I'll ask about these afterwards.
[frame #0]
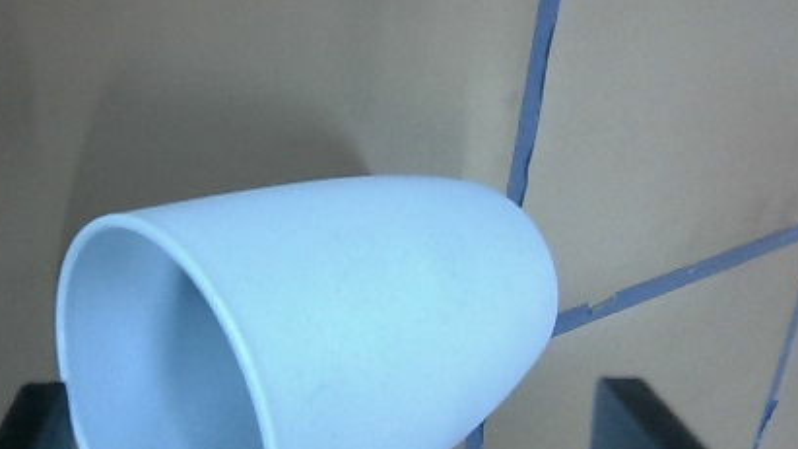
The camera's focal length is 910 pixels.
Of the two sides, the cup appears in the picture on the left.
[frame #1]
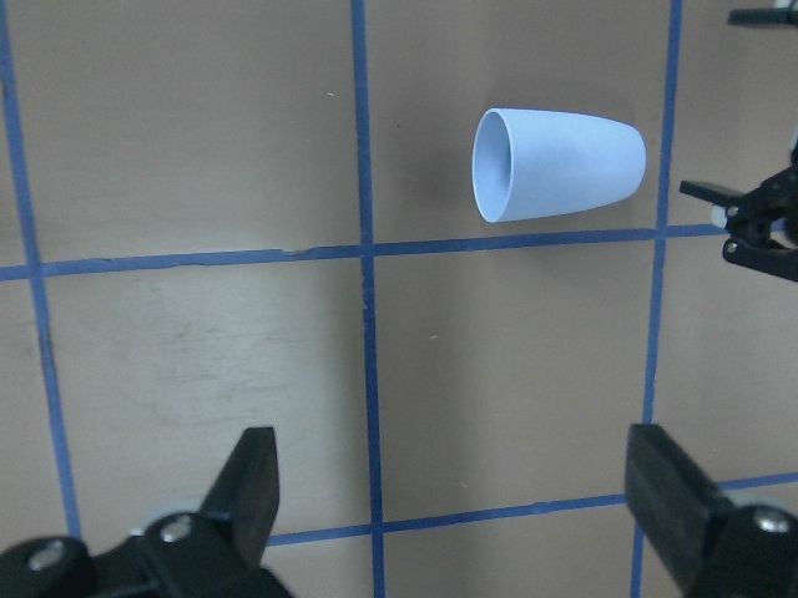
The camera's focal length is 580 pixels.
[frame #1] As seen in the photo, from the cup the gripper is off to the left.
